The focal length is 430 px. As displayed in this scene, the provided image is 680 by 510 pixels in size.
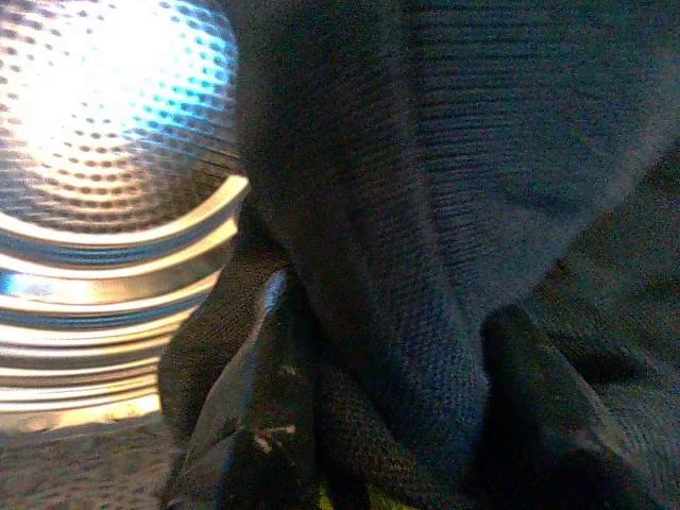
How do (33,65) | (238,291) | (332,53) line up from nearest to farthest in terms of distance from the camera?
(332,53) → (238,291) → (33,65)

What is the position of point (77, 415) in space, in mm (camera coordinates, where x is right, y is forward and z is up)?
(-239, 384, -145)

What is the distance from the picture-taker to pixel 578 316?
0.090m

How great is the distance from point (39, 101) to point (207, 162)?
13.9cm

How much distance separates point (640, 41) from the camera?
0.204ft

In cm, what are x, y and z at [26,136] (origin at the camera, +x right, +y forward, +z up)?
(-26.8, 36.2, 9.9)

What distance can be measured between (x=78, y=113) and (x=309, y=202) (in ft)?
1.286

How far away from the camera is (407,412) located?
62 mm

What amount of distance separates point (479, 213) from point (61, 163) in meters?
0.422

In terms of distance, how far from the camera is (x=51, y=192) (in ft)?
1.259

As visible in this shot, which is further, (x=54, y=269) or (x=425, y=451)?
(x=54, y=269)

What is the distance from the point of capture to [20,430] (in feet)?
1.203

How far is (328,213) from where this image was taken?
6.1 cm

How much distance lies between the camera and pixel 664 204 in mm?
98

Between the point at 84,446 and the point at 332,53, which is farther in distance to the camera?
the point at 84,446

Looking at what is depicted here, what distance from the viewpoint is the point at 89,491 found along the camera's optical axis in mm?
334

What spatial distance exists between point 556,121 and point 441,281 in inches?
1.16

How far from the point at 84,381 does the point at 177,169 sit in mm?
214

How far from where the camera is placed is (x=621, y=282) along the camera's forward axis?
0.097 metres

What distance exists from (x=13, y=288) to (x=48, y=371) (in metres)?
0.081

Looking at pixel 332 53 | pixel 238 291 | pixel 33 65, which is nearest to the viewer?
pixel 332 53

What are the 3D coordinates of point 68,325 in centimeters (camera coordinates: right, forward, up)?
(-25.2, 39.3, -6.6)
